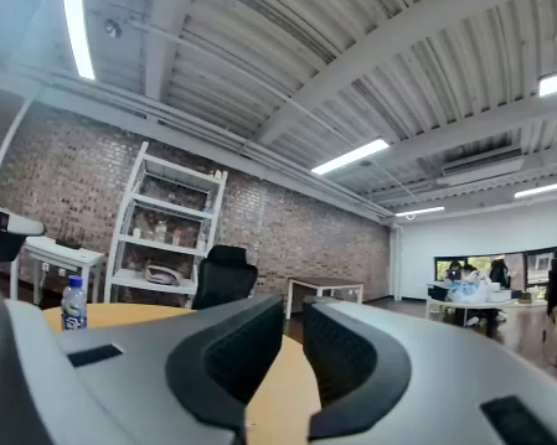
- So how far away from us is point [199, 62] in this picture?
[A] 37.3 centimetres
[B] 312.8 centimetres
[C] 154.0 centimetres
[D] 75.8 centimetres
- C
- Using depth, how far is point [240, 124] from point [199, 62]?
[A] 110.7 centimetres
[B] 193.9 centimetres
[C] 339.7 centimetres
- A
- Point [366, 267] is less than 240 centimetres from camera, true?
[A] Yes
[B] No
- B
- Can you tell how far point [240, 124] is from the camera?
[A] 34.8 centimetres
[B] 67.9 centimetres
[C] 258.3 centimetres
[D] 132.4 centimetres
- C
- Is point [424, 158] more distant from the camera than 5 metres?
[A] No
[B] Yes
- A
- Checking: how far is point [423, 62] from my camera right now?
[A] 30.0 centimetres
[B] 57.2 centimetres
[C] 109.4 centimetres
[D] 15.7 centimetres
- C
